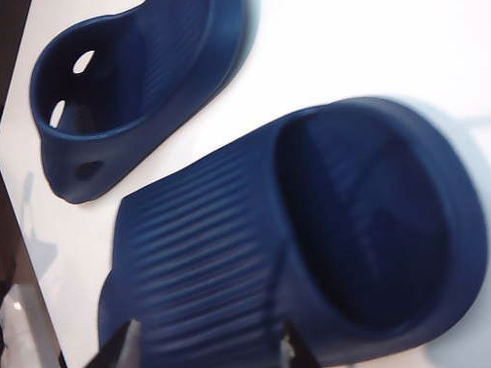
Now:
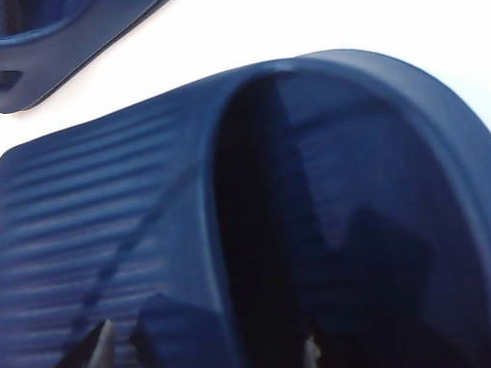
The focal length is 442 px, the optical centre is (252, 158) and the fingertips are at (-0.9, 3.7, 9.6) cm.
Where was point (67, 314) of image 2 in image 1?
[198, 290]
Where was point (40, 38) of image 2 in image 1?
[125, 131]
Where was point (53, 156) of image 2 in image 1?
[163, 196]
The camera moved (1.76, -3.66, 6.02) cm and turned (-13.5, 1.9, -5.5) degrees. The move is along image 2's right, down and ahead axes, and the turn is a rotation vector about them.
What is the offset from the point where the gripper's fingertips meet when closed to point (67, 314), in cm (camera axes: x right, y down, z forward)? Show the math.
Match in image 1: (198, 290)
Lens distortion: small
With the camera's turn undone = (198, 290) rotated by (13.5, -1.9, 5.5) degrees = (178, 176)
Shift in y = 176 − 314 = -138 px
Pixels from centre = 176 − 158 = 18 px
Depth = (focal length × move down − pixels from centre × move ahead) / shift = (442 × (-3.66) − 18 × 6.02) / (-138) = (-1617.72 − 108.36) / (-138) = -1726.08 / (-138) = 12.5 cm
Right of the camera = (x − centre x) × depth / focal length = (67 − 252) × 12.5 / 442 = -5.2 cm
Down from the camera = (y − centre y) × depth / focal length = (314 − 158) × 12.5 / 442 = 4.4 cm
From the fingertips = (right, down, depth) − fingertips = (-5.2, 4.4, 12.5) − (-0.9, 3.7, 9.6) = (-4.3, 0.7, 2.9) cm
If I closed now, would that point be between the fingertips? no
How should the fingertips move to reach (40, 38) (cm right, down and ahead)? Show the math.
Match in image 1: (125, 131)
Lens distortion: small
With the camera's turn undone = (125, 131) rotated by (13.5, -1.9, 5.5) degrees = (111, 8)
Shift in x = 111 − 40 = 71 px
Pixels from centre = 111 − 252 = -141 px
Depth = (focal length × move right − pixels from centre × move ahead) / shift = (442 × 1.76 − (-141) × 6.02) / 71 = (777.92 − (-848.82)) / 71 = 1626.74 / 71 = 22.9 cm
Right of the camera = (x − centre x) × depth / focal length = (40 − 252) × 22.9 / 442 = -11.0 cm
Down from the camera = (y − centre y) × depth / focal length = (38 − 158) × 22.9 / 442 = -6.2 cm
From the fingertips = (right, down, depth) − fingertips = (-11.0, -6.2, 22.9) − (-0.9, 3.7, 9.6) = (-10.1, -9.9, 13.3) cm
If I closed now, would that point be between the fingertips? no
